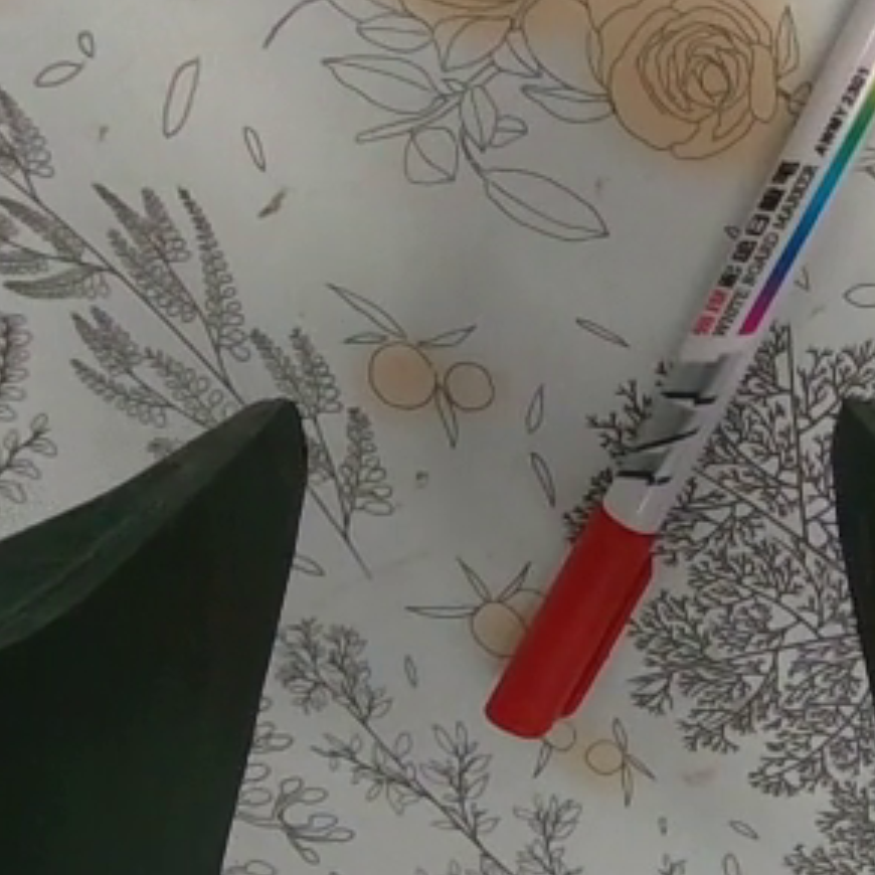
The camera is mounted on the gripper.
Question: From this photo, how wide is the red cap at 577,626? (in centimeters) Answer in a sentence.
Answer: The estimated width of the red cap at 577,626 is 1.4 centimetres.

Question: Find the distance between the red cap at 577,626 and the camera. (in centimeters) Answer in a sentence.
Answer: Judging by eye, the red cap at 577,626 is 19.0 centimetres from the camera.

